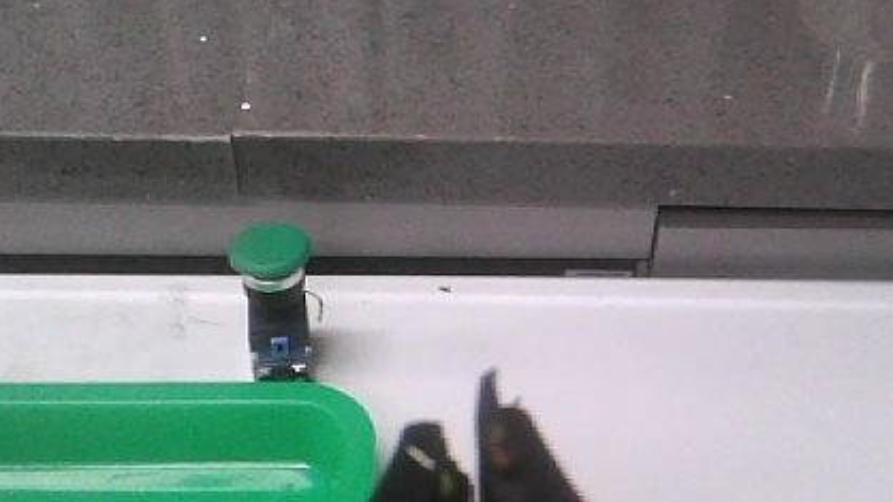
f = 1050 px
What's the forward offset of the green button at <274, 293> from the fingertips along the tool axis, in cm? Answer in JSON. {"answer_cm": 34.7}
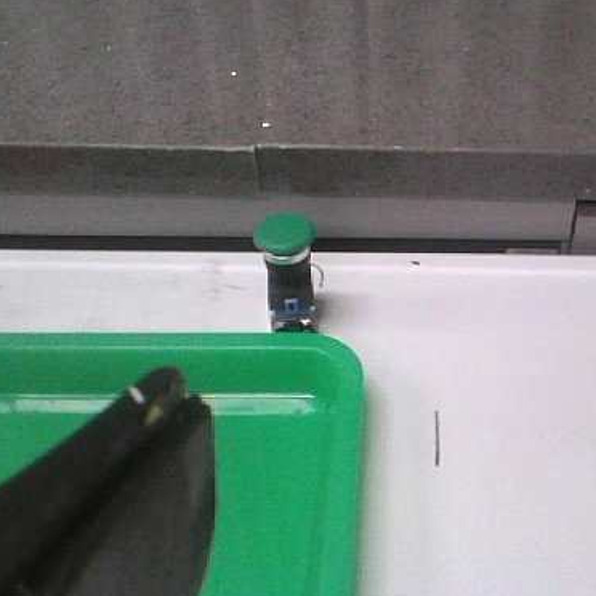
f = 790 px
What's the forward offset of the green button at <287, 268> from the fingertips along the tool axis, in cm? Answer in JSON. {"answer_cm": 34.6}
